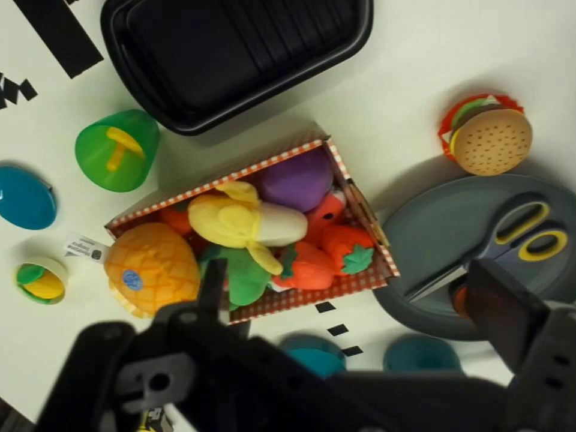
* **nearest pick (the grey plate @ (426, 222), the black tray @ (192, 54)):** the black tray
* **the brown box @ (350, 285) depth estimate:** 0.480 metres
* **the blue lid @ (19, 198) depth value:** 0.571 metres
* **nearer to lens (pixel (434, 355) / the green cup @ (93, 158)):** the green cup @ (93, 158)
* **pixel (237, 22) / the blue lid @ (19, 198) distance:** 0.381 metres
